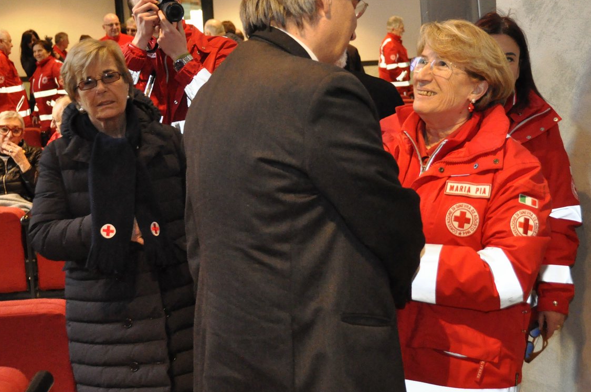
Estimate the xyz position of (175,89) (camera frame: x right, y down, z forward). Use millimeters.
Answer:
(-486, -430, 2753)

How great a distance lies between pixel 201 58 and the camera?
8.90ft

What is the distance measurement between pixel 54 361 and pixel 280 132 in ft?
5.17

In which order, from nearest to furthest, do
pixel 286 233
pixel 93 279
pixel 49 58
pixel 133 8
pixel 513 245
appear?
pixel 286 233 < pixel 513 245 < pixel 93 279 < pixel 133 8 < pixel 49 58

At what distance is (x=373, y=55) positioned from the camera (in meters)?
14.0

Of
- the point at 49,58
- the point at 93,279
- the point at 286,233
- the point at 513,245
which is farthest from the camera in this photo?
the point at 49,58

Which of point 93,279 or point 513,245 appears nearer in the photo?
point 513,245

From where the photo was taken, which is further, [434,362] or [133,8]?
[133,8]

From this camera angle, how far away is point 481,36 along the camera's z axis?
5.71 ft

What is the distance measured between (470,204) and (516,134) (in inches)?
23.8

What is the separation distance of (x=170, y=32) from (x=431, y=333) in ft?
4.96

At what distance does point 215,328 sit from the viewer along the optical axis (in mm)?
1251

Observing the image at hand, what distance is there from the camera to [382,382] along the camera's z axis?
1207 millimetres

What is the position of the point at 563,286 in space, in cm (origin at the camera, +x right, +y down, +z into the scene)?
(81, 27, 201)

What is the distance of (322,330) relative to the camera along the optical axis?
119 cm

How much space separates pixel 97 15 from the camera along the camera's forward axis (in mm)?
13430

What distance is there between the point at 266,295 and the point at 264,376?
15cm

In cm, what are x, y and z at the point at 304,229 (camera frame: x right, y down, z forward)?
(2, 6, 118)

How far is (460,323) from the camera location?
5.15 feet

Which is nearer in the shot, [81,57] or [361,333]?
[361,333]

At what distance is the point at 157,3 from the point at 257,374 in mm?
1721

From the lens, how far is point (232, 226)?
47.6 inches

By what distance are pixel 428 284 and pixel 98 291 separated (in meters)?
1.10
